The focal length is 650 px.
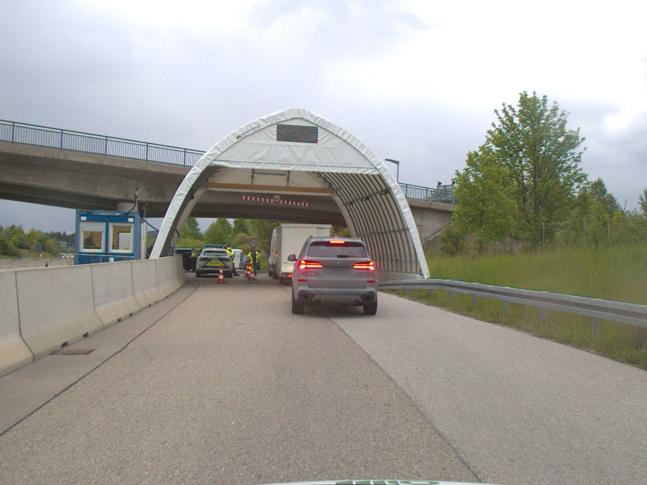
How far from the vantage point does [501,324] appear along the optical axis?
43.1 ft

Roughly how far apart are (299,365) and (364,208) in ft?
81.8

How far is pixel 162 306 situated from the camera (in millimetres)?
16739

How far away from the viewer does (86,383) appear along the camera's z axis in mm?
7354

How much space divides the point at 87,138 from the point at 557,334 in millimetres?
33444

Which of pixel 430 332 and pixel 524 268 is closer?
pixel 430 332

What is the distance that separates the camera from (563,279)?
1619cm

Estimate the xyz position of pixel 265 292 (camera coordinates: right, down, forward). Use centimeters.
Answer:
(-198, 163, 2249)

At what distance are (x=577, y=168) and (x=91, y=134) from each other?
95.6 feet

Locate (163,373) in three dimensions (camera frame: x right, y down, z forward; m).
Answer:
(-1.90, 1.49, 7.86)

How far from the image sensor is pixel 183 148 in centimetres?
4214

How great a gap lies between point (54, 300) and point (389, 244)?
71.5 feet

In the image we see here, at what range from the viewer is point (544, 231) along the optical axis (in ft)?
137

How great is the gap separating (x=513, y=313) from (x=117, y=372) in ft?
32.9

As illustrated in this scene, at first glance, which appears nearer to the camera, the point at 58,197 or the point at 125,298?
the point at 125,298

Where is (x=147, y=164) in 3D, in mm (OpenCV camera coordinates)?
(-10782, -4561, 40650)

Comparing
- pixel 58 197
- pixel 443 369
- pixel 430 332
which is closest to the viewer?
pixel 443 369

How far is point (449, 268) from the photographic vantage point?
26.5 meters

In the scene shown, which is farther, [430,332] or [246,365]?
[430,332]

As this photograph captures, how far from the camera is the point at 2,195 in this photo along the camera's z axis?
1854 inches

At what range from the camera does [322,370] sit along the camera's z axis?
26.4ft

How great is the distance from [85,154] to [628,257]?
34867 mm

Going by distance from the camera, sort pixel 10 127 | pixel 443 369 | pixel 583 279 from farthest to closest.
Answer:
pixel 10 127, pixel 583 279, pixel 443 369
